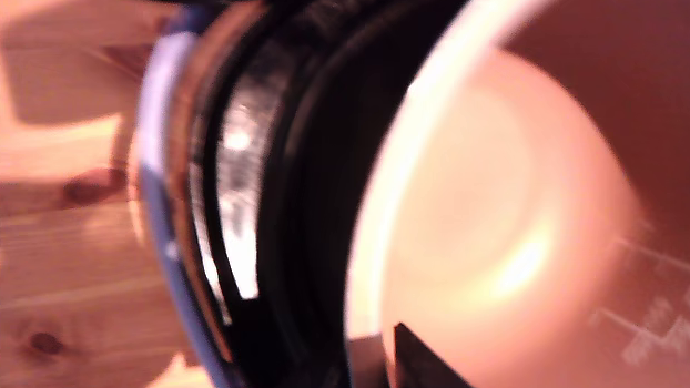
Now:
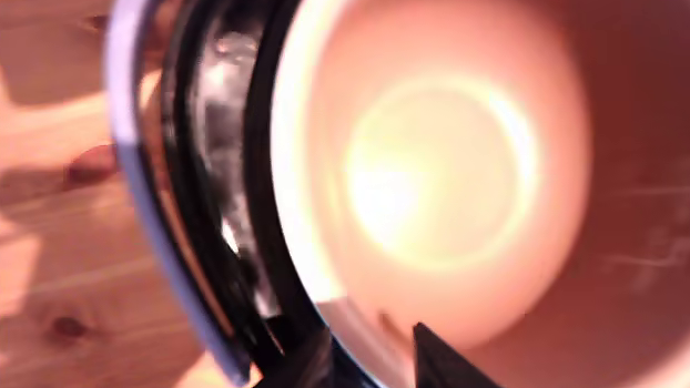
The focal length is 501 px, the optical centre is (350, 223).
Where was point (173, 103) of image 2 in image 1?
[196, 144]
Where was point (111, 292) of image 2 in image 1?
[93, 311]
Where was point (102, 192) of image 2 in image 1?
[97, 212]
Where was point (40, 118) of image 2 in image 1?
[42, 137]
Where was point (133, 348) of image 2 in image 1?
[109, 369]
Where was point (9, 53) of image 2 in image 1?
[19, 73]
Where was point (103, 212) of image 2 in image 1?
[95, 232]
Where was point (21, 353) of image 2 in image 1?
out of view
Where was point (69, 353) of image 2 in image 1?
[44, 369]
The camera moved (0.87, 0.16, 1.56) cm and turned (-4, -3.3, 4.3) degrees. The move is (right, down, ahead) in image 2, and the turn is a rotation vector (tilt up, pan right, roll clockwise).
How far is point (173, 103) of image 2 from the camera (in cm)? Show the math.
In image 1: (196, 144)
Lens distortion: small
With the camera's turn undone = (196, 144) rotated by (4, 3.3, -4.3) degrees = (219, 120)
Shift in x = 219 - 173 = 46 px
Pixels from centre = 219 - 350 = -131 px
Depth = (focal length * move right - pixels from centre * move ahead) / shift = (501 * 0.87 - (-131) * 1.56) / 46 = (435.87 - (-204.36)) / 46 = 640.23 / 46 = 13.9 cm
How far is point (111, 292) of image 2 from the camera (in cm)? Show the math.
In image 1: (93, 311)
Lens distortion: small
With the camera's turn undone = (93, 311) rotated by (4, 3.3, -4.3) degrees = (137, 291)
Shift in x = 137 - 111 = 26 px
Pixels from centre = 137 - 350 = -213 px
Depth = (focal length * move right - pixels from centre * move ahead) / shift = (501 * 0.87 - (-213) * 1.56) / 26 = (435.87 - (-332.28)) / 26 = 768.15 / 26 = 29.5 cm
